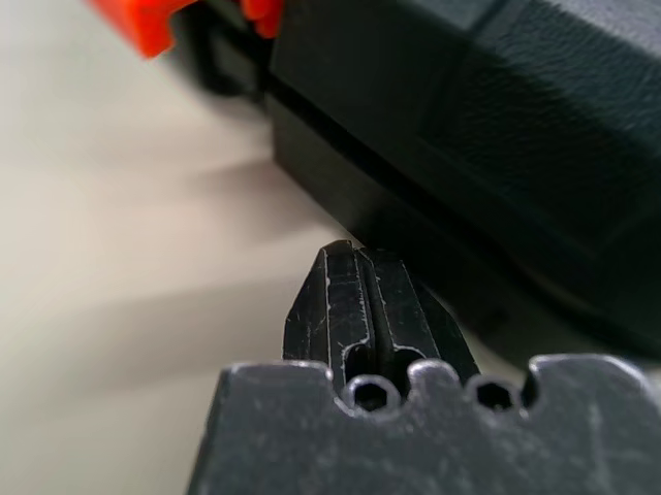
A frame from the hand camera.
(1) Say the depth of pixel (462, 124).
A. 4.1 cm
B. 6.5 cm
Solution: B
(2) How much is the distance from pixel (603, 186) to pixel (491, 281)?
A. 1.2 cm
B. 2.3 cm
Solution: B
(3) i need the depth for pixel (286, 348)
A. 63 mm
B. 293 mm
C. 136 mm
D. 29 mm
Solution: A
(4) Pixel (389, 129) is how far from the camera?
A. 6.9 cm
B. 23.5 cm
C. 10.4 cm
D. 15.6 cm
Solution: A
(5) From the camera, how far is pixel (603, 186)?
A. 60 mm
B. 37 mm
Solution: A
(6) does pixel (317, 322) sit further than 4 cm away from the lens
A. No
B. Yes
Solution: B
